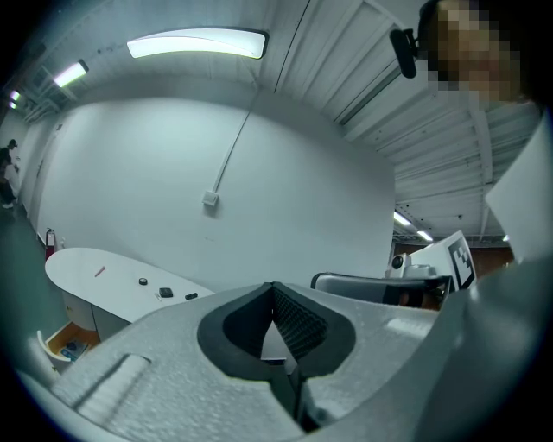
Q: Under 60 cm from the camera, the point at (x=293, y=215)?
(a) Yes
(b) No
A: b
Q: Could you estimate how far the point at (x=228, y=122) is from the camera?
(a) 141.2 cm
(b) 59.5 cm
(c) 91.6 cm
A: c
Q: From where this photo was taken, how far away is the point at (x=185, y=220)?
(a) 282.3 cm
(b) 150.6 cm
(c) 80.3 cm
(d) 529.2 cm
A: c
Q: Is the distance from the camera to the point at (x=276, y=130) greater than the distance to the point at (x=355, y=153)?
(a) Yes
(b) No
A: b
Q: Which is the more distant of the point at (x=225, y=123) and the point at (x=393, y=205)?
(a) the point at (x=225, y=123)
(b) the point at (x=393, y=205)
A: b
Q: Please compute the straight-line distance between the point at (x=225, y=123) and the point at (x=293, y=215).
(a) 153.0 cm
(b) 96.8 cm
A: b
